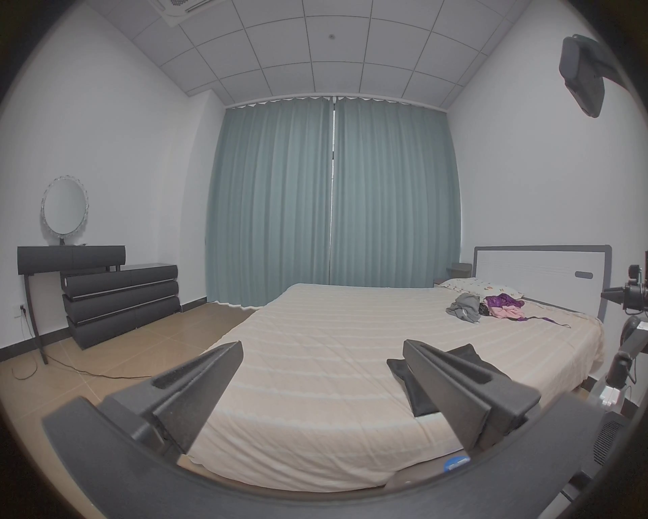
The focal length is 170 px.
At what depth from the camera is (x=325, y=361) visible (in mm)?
474

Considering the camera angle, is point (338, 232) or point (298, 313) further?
point (338, 232)

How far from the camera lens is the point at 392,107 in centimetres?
185.9

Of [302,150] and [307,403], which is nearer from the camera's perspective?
[307,403]

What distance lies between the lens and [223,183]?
2.03 metres

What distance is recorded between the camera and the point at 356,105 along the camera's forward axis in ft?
6.18

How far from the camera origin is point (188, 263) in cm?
178.0

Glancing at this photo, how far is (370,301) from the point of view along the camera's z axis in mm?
1168

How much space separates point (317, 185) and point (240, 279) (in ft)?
4.83

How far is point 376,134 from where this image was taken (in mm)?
1891

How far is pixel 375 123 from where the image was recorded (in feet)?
6.19

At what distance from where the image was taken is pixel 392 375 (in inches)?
15.97

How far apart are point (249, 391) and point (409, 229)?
6.869 ft

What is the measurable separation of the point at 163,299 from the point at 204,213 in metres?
1.18

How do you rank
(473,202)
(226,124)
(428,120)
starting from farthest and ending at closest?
1. (226,124)
2. (428,120)
3. (473,202)

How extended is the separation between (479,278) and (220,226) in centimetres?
312.2

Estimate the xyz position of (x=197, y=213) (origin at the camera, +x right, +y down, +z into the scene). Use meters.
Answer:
(-1.586, -0.577, 1.873)

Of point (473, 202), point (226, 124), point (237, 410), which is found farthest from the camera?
point (226, 124)

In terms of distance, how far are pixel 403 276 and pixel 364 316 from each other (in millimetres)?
1330

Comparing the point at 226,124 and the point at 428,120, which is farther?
the point at 226,124

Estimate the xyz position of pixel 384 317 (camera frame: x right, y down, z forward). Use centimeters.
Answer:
(31.8, 29.7, 85.6)

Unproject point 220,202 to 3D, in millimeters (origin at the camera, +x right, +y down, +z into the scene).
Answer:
(-1346, -753, 2039)

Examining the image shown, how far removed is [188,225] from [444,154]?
337.9 cm
